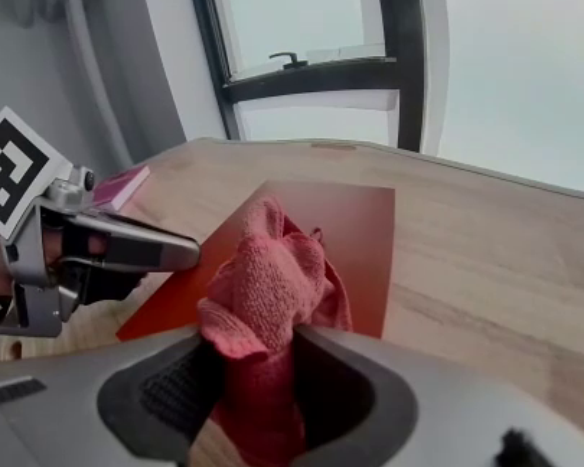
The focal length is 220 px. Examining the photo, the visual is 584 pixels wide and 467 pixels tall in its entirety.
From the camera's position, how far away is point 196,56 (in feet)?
2.671

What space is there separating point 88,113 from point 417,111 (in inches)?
82.54

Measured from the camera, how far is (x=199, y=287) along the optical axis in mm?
162

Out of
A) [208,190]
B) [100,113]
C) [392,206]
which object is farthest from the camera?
[100,113]

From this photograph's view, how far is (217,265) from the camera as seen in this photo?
0.586 feet

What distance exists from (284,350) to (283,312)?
0.018 meters

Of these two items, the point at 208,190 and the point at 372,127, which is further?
the point at 372,127

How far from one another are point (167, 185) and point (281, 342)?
488mm

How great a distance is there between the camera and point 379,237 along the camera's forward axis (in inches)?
7.35

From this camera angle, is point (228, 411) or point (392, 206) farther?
point (392, 206)

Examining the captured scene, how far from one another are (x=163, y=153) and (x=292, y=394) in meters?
0.946

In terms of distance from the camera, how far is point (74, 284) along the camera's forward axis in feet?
0.394

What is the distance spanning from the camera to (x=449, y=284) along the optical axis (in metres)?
0.177

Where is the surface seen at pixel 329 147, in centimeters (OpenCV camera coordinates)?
(9.2, -20.0, 49.1)

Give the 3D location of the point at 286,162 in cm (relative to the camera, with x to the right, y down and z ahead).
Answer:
(-1.0, -15.3, 45.3)

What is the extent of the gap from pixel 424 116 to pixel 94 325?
2.940 ft

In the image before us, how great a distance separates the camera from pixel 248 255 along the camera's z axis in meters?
0.091

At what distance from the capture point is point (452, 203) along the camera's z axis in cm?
26.8

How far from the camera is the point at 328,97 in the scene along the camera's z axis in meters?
0.782

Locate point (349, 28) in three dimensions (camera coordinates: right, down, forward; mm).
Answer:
(236, -723, 591)

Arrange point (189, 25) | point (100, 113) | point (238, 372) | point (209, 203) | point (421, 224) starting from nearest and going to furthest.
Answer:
1. point (238, 372)
2. point (421, 224)
3. point (209, 203)
4. point (189, 25)
5. point (100, 113)

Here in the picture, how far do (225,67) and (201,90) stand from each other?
0.594 feet
